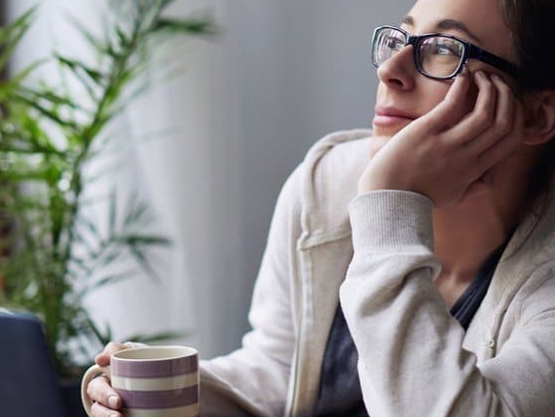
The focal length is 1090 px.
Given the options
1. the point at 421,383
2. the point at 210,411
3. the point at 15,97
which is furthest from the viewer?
the point at 15,97

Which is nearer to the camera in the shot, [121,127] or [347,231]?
[347,231]

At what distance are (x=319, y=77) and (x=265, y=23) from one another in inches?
8.7

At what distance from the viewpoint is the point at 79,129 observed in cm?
246

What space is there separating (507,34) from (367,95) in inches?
73.5

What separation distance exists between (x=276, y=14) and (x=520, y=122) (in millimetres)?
1927

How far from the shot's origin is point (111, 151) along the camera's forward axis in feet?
9.13

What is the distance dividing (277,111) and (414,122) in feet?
6.39

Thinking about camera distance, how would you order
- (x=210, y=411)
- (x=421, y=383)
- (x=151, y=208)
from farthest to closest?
(x=151, y=208)
(x=210, y=411)
(x=421, y=383)

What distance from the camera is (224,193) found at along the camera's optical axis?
300cm

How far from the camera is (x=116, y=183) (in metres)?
2.79

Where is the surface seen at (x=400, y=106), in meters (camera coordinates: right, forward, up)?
(0.15, 1.33, 0.13)

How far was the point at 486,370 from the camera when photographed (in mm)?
1116

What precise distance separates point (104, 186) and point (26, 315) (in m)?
2.05

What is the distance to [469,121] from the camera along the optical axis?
4.11 ft

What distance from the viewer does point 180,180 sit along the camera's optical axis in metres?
2.87

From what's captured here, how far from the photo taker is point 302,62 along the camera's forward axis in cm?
319

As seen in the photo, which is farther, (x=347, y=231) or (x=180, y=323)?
(x=180, y=323)

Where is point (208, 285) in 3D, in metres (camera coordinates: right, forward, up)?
(-0.19, 2.96, -0.21)

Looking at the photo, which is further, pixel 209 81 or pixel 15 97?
pixel 209 81

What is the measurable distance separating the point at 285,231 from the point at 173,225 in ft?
4.62

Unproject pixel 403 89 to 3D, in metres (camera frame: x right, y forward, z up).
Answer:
(0.15, 1.33, 0.15)

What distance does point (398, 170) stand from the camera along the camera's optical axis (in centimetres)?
120
